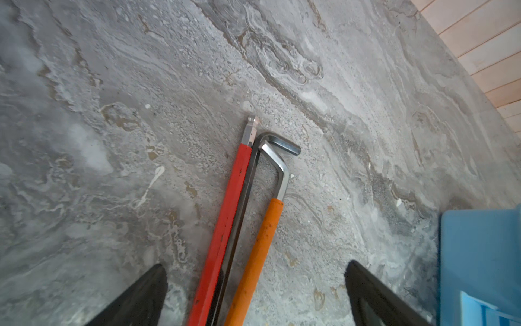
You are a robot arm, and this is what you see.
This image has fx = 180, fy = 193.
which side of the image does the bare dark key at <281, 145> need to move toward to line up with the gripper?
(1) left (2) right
1
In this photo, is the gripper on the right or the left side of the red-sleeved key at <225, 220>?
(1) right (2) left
1
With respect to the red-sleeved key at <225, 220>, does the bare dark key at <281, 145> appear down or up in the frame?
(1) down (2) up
2
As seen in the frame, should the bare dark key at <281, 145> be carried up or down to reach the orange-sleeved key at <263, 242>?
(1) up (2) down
2
